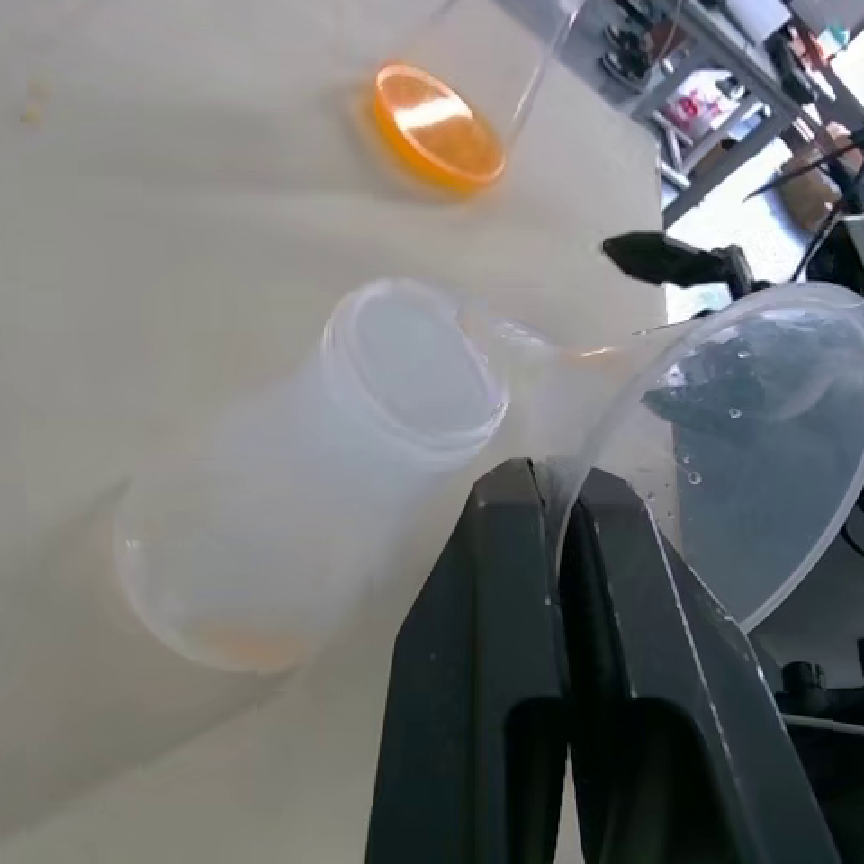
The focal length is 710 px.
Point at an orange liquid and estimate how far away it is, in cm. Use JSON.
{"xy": [441, 139], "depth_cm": 41.6}
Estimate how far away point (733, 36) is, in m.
1.231
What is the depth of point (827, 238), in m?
0.328
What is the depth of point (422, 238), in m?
0.370
